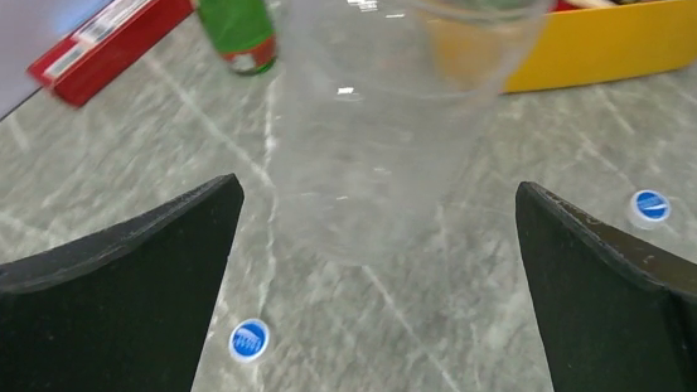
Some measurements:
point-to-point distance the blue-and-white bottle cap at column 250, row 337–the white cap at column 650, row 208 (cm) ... 32.9
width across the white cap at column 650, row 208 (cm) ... 3.2
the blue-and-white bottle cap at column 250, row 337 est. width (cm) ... 2.7
